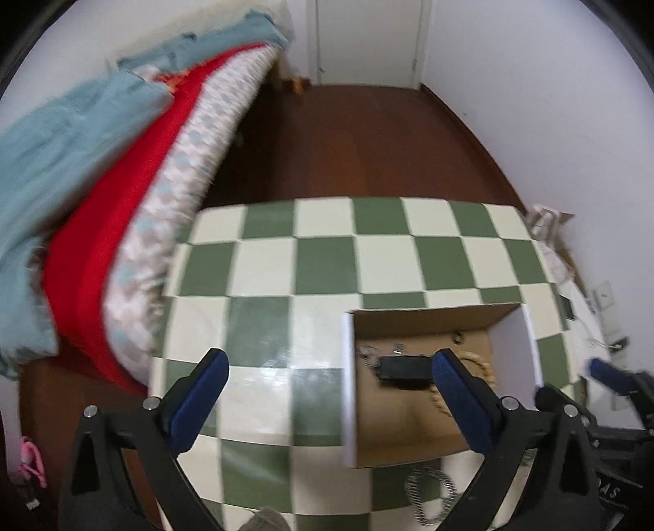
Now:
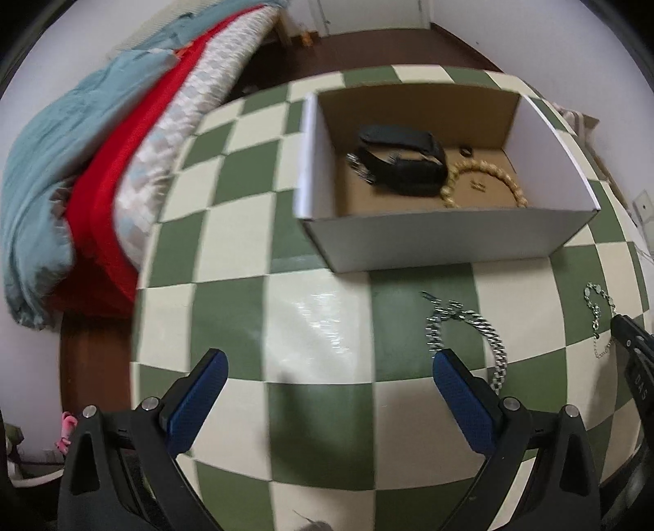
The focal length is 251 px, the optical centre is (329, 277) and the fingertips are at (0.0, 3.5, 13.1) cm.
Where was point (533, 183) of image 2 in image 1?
[502, 369]
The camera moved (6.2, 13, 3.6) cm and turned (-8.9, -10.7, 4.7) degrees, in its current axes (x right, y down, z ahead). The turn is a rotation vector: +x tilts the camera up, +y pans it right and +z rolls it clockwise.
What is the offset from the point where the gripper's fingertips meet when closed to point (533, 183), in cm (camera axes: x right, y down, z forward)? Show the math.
In image 1: (502, 369)
Lens distortion: too large to triangulate
Depth by eye ≈ 14.1 cm
Right of the camera ≈ 16.5 cm
Down from the camera ≈ -7.6 cm
Offset = (right, down, depth) - fingertips = (16.5, -7.6, 14.1) - (0.0, 3.5, 13.1) = (16.5, -11.1, 1.0) cm
Between the fingers? no
